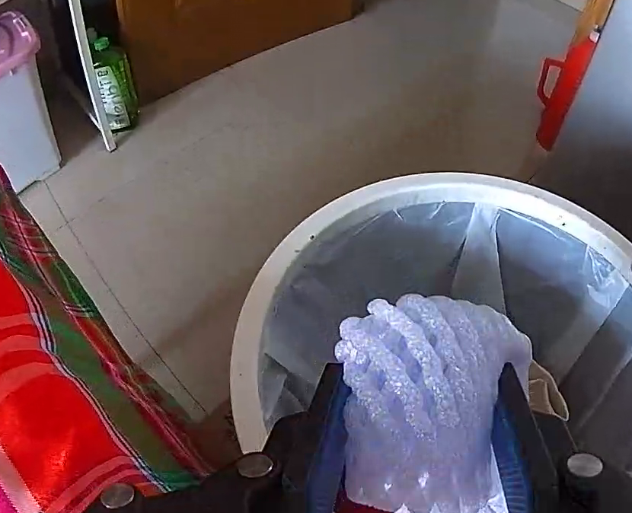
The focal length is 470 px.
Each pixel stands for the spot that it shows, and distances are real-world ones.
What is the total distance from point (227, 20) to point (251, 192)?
53.8 centimetres

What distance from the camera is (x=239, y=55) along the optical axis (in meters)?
1.23

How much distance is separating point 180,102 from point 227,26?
0.785ft

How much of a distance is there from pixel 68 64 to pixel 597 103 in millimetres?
1227

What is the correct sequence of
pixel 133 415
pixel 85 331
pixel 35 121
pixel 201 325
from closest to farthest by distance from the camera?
1. pixel 133 415
2. pixel 85 331
3. pixel 201 325
4. pixel 35 121

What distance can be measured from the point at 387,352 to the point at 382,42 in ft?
4.74

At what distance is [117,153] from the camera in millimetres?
1014

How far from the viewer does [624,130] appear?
47.2cm

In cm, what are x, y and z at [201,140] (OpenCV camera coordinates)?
(-27.2, -26.2, 104.0)

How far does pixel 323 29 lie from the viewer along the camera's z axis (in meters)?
1.39

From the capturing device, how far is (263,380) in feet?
0.67

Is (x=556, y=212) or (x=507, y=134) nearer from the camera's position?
(x=556, y=212)

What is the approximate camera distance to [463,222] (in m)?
0.28

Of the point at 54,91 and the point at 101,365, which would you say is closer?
the point at 101,365

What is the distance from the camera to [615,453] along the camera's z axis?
23.1 centimetres

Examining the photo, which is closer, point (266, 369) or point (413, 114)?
point (266, 369)

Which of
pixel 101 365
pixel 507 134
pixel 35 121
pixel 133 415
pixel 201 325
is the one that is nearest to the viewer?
pixel 133 415

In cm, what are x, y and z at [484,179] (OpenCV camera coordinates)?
(10.3, -4.8, 27.3)

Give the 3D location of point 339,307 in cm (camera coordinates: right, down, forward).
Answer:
(1.4, 3.1, 28.2)

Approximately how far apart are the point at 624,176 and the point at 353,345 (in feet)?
1.86

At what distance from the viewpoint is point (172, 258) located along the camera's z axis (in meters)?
0.84

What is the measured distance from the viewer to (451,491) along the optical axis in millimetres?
96

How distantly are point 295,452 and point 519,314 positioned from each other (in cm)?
27.7
